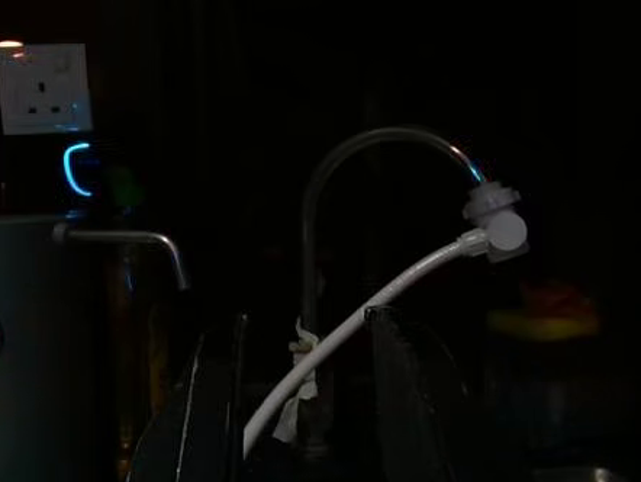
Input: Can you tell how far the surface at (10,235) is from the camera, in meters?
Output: 0.410 m.
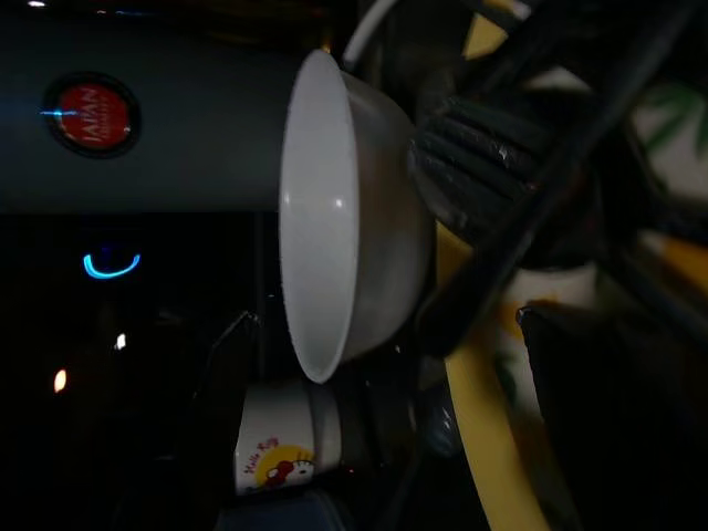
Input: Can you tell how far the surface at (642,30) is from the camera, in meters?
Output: 0.090 m.
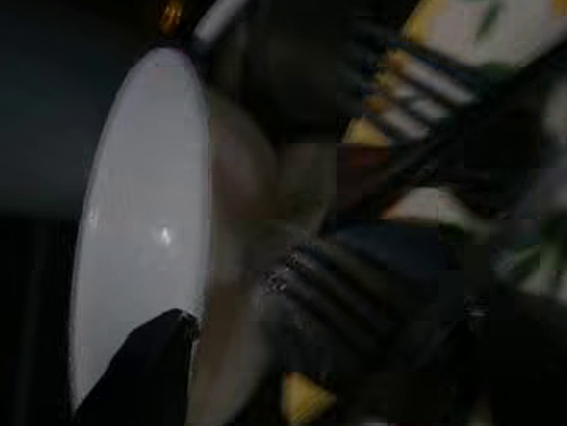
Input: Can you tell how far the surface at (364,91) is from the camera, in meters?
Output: 0.154 m.
